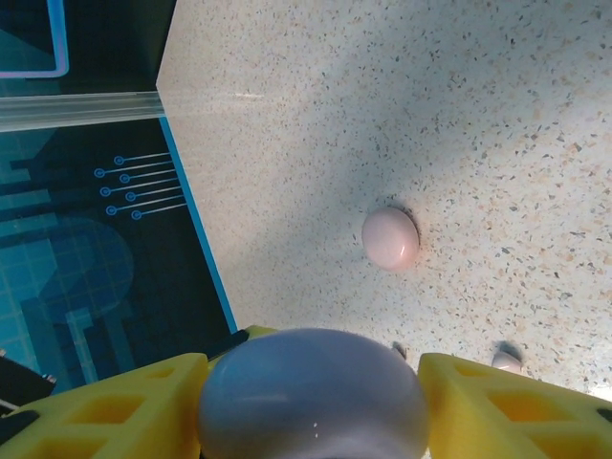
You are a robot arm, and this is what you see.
> What's the 3D distance the purple case at x=310, y=391 to the pale nub at x=508, y=360?
209 millimeters
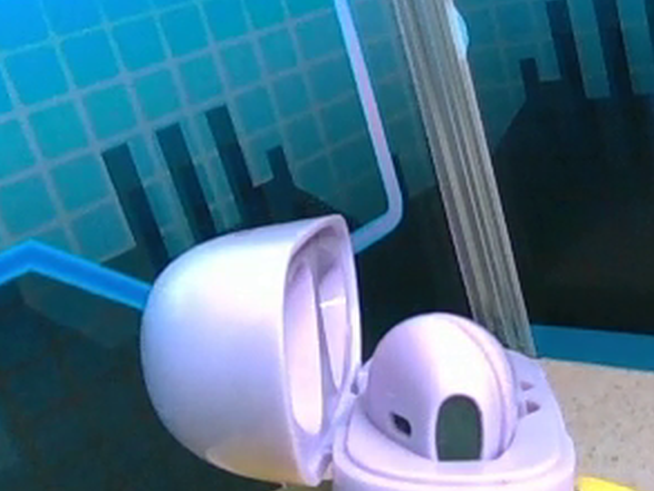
> What's the 3D distance the spot at x=503, y=248 to the spot at x=436, y=213?
75 millimeters
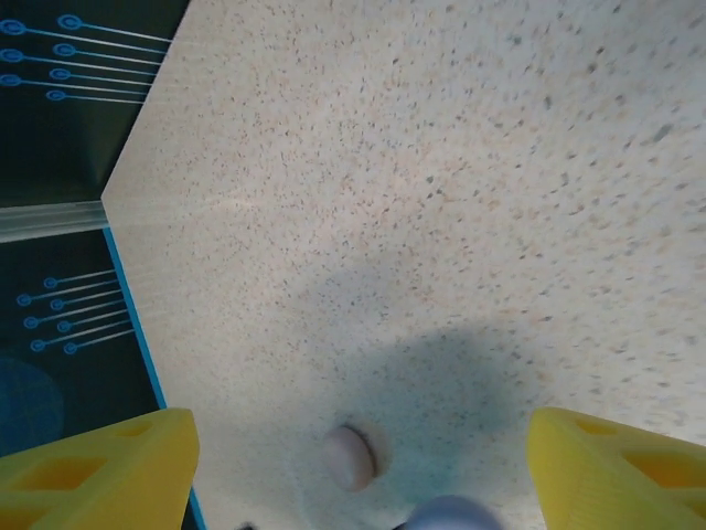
> What's the 3D distance the worktop at x=441, y=166 to the spot at x=203, y=327?
376 millimeters
